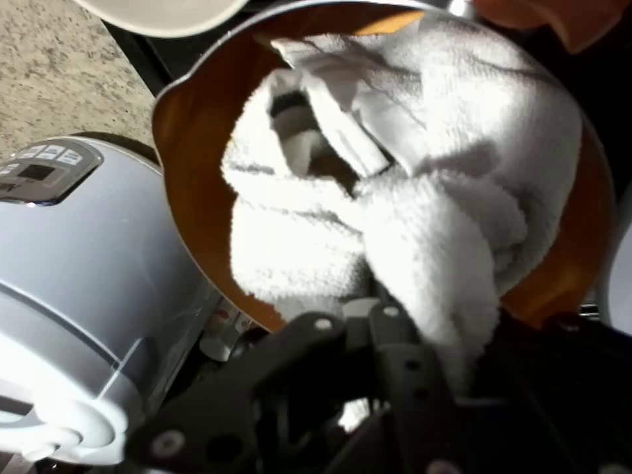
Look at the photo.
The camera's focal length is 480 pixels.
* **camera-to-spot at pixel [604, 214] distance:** 20.7 cm
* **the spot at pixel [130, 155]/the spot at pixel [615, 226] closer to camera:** the spot at pixel [615, 226]
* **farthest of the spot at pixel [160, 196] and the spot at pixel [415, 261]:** the spot at pixel [160, 196]
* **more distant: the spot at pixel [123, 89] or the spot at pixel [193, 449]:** the spot at pixel [123, 89]
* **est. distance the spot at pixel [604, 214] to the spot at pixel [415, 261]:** 13.1 cm
